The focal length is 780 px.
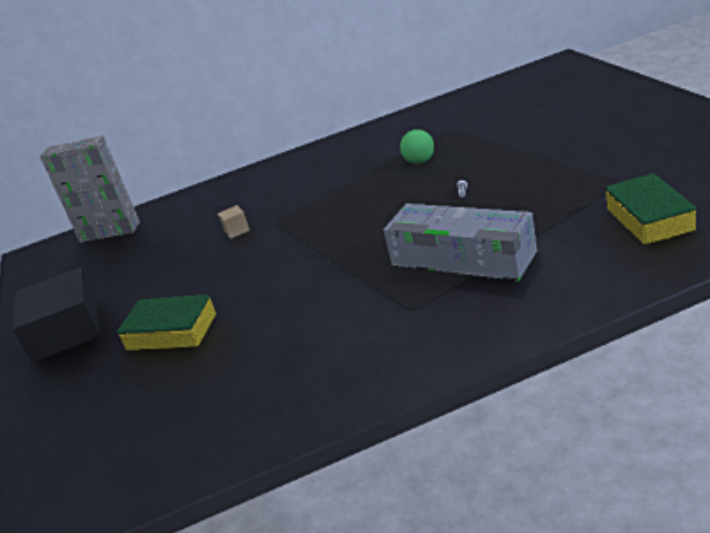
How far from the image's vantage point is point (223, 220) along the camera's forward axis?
48.41 inches

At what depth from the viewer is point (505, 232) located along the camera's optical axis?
0.963 metres

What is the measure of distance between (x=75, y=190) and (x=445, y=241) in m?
0.674

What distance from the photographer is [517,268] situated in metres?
0.966

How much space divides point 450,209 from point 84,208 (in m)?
0.659

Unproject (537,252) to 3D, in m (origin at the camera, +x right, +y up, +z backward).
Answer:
(0.237, 0.019, -1.021)

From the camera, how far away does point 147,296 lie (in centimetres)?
115.2

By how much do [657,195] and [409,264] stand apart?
32.8 cm

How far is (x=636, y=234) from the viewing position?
3.259 feet

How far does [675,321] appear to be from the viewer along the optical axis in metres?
2.210

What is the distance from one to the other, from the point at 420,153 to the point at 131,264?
50.5 cm

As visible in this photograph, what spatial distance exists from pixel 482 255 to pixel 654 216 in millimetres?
213

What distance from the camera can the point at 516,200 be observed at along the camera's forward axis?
1139mm

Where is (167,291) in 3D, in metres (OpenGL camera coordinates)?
(-0.280, -0.037, -1.152)

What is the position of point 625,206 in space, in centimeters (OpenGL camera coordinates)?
(34.5, 7.7, -100.1)

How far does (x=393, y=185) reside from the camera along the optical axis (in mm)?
1270

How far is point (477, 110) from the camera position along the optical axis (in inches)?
57.07
